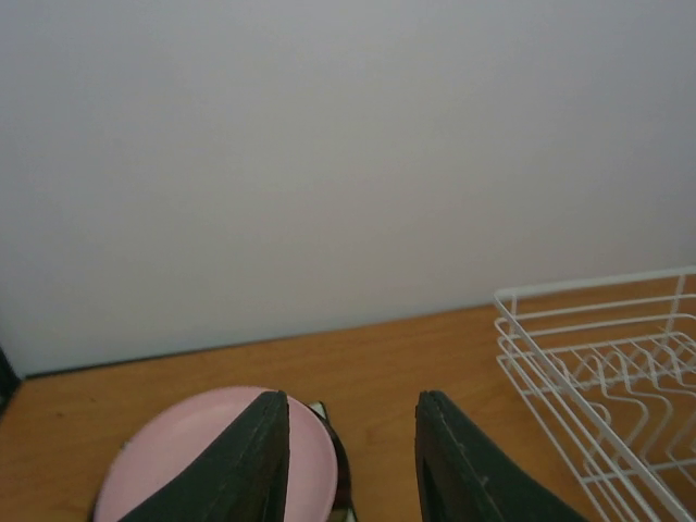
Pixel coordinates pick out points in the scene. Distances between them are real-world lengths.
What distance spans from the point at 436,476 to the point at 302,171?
49.5cm

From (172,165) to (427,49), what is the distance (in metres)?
0.335

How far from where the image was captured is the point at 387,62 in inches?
19.69

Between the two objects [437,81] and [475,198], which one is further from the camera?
[475,198]

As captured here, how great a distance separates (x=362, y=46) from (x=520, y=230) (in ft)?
1.189

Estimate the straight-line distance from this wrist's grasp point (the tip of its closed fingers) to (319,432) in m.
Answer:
0.342

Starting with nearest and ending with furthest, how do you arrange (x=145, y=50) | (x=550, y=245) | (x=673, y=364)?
(x=145, y=50), (x=673, y=364), (x=550, y=245)

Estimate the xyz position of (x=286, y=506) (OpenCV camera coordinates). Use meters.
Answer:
(-0.051, 0.216, 0.373)

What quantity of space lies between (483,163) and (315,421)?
15.96 inches

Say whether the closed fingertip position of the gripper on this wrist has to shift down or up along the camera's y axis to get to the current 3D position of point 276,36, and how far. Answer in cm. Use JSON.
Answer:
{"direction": "up", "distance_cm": 28.3}

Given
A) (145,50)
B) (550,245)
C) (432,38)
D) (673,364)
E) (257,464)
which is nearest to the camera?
(257,464)

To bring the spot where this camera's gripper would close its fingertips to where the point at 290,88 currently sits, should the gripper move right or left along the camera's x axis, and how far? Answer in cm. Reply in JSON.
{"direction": "left", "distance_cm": 6.3}

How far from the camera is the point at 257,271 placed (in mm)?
596

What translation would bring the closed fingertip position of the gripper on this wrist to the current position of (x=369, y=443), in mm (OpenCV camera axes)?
(26, 164, 371)

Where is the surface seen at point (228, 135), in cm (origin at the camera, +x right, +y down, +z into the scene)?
(-13.7, -15.0, 50.3)

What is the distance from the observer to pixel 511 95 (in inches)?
21.68

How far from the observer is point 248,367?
0.581m

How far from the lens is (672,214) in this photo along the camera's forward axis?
2.320ft

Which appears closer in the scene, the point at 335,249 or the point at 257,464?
the point at 257,464

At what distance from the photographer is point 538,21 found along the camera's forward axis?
0.513 meters

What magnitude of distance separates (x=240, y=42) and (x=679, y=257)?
80.8cm

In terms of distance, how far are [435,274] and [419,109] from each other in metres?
0.251

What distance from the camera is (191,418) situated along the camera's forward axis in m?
0.437

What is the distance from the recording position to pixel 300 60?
480mm

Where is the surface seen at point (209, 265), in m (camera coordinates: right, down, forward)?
(-0.183, 0.005, 0.577)

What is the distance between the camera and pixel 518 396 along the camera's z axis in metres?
0.518
